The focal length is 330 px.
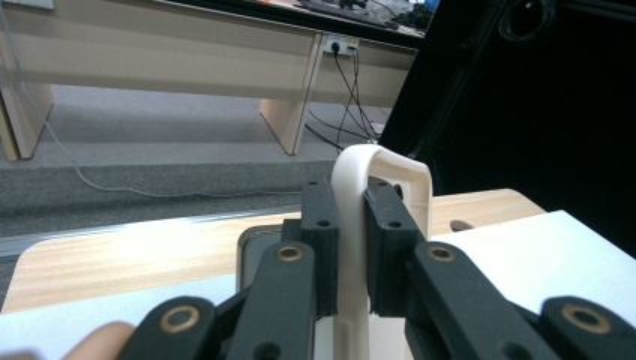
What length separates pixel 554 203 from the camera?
1114 mm

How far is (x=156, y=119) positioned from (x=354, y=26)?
4.317ft

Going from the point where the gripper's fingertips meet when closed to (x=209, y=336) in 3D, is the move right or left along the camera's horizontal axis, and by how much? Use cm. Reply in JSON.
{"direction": "left", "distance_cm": 2.8}

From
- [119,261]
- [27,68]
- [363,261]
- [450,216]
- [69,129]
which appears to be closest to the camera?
[363,261]

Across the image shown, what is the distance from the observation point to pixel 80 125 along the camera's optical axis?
1.627m

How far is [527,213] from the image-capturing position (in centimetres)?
60.5

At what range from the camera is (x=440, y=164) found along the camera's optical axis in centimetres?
152.7

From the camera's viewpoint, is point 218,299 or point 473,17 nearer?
point 218,299

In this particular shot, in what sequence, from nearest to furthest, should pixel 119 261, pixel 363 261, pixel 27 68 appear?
pixel 363 261, pixel 119 261, pixel 27 68

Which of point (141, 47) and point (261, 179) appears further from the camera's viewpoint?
point (261, 179)

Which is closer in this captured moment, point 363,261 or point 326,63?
point 363,261

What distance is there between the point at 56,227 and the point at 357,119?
1.827 meters

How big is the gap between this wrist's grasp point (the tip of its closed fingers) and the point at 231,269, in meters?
0.268

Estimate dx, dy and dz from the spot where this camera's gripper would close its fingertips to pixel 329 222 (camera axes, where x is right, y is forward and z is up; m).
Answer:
(-0.007, -0.030, -0.003)

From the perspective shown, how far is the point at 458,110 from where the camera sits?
54.44 inches

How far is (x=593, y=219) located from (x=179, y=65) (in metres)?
1.619

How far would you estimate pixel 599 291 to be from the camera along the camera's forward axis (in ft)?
1.422

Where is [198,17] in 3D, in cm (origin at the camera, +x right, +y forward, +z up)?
(-47.1, 128.1, 64.6)

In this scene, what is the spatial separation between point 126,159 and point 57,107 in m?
0.616

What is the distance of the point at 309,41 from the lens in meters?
1.503

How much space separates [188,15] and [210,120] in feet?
2.608

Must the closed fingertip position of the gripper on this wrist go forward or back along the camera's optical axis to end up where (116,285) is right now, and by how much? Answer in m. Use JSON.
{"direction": "forward", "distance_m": 0.189}

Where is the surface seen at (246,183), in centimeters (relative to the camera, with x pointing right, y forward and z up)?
(-33.6, 154.6, -1.7)

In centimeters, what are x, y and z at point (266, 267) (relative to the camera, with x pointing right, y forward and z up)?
(-1.1, 6.8, -1.8)

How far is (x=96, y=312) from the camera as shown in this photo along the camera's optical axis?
0.260 m

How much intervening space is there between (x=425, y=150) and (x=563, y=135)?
1.764ft

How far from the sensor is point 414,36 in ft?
3.863
